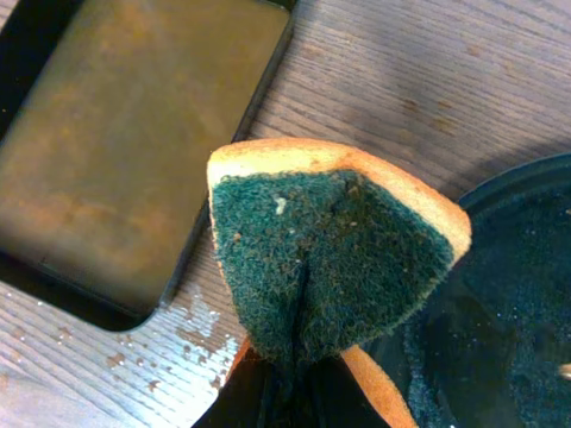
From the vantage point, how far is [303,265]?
74 millimetres

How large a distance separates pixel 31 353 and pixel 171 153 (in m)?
0.168

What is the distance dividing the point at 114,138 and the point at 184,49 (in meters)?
0.087

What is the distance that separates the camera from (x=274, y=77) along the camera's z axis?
0.963 feet

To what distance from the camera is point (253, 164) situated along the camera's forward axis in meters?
0.069

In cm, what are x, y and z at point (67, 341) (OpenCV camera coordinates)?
(-14.9, 8.8, 26.5)

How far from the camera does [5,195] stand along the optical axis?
28.4cm

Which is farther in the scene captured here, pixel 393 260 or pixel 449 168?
pixel 449 168

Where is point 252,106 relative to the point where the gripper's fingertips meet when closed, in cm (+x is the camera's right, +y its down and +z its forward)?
(-2.3, -10.7, 16.8)

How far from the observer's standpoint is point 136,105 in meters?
0.293

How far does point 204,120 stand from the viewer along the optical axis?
28.7cm

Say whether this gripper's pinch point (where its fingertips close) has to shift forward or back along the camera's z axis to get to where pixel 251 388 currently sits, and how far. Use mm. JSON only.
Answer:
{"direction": "back", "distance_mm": 30}

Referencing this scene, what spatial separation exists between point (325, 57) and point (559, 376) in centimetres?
27.1

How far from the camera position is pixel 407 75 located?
0.288 metres

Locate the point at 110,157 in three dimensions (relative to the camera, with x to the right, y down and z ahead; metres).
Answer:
(-0.129, -0.042, 0.286)

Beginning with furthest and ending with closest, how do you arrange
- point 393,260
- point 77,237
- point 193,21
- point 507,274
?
point 193,21 > point 77,237 > point 507,274 > point 393,260

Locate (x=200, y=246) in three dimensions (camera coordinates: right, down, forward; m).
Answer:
(-0.059, 0.023, 0.272)

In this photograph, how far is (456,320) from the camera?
9.87 inches

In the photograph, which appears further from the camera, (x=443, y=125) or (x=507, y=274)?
(x=443, y=125)

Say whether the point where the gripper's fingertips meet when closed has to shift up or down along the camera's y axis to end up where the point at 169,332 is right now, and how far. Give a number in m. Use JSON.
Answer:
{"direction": "down", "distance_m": 0.046}

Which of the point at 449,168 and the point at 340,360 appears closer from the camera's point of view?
the point at 340,360

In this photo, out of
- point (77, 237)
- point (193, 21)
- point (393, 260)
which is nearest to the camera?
point (393, 260)

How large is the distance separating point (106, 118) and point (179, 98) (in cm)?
5.7

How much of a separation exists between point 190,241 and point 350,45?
190 millimetres

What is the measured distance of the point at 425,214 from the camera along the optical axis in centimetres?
6.7

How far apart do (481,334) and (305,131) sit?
18.3 centimetres

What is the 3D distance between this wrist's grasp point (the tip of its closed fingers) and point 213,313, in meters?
0.178
